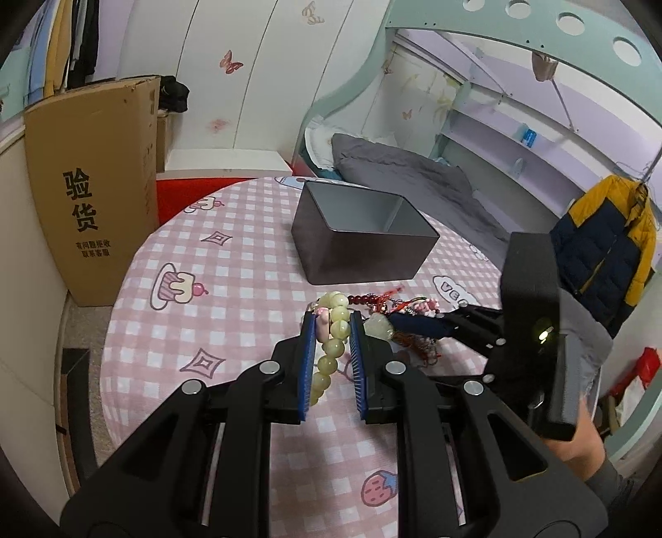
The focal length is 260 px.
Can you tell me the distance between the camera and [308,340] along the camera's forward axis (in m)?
0.089

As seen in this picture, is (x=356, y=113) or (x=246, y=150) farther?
(x=356, y=113)

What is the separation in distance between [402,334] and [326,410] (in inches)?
4.09

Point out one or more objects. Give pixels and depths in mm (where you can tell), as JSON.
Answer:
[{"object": "pink checked cloth", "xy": [207, 269], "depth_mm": 220}, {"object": "cardboard box", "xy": [95, 182]}, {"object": "pale green bead bracelet", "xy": [333, 335]}]

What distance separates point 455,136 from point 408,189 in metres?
1.020

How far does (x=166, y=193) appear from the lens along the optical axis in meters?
0.928

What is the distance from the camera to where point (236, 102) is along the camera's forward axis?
1.104m

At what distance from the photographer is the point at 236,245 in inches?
10.13

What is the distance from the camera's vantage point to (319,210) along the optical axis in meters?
0.230

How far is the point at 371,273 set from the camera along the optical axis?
0.882 feet

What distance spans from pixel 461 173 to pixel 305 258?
1.809 metres

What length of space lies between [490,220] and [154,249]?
146.4 centimetres

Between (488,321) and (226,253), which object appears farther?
(226,253)

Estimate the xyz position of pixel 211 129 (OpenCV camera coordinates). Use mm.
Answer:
(-650, -674, 1144)

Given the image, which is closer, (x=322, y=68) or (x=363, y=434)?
(x=363, y=434)

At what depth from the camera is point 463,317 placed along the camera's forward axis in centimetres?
19.3

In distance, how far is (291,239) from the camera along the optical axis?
29.4cm

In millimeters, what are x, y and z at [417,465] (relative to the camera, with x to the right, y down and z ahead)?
(17, 43, 37)
